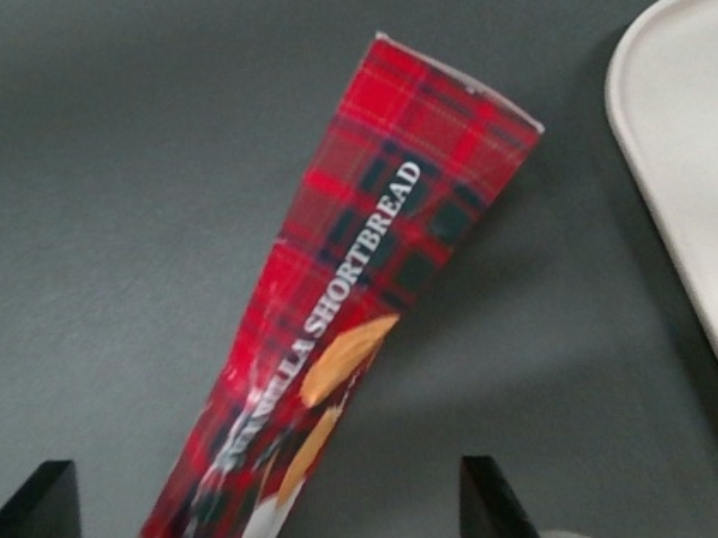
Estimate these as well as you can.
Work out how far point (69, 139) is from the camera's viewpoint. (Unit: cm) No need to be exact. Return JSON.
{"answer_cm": 23}
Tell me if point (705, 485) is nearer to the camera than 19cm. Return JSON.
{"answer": false}
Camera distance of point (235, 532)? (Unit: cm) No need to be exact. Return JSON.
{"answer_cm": 15}
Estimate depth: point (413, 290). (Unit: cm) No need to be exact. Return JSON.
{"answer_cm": 15}
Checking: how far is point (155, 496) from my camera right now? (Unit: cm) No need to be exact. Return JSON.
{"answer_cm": 24}
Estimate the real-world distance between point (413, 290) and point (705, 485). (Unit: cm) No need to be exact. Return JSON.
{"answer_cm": 16}
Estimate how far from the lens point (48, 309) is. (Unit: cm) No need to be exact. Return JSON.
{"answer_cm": 24}
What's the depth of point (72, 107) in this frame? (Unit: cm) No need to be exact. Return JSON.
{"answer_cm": 23}
